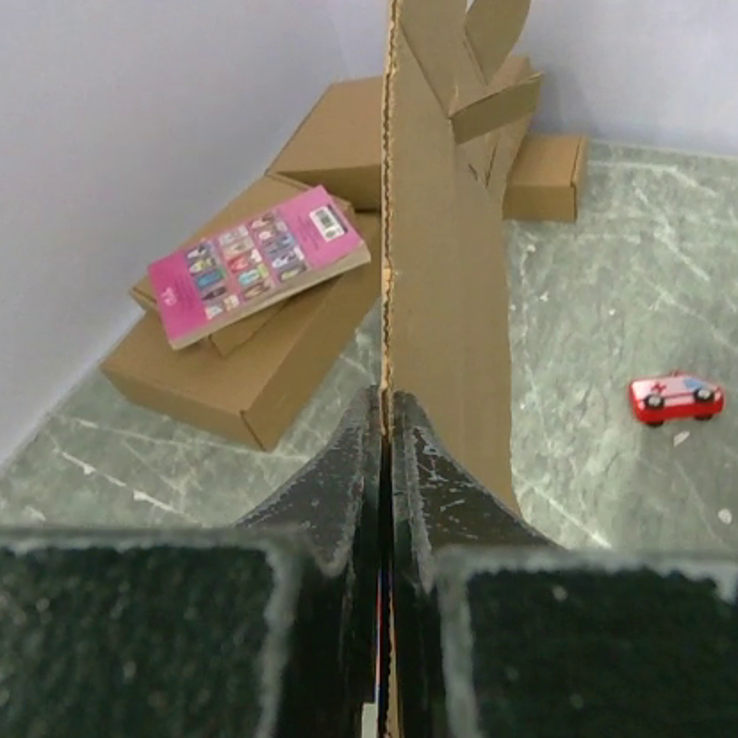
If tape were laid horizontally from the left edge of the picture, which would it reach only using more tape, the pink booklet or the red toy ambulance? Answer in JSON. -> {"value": "the red toy ambulance"}
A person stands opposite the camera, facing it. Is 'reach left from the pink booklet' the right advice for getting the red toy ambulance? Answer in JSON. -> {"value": "yes"}
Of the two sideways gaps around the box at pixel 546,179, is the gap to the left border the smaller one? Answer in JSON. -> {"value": "no"}
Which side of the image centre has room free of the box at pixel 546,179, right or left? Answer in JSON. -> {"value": "left"}
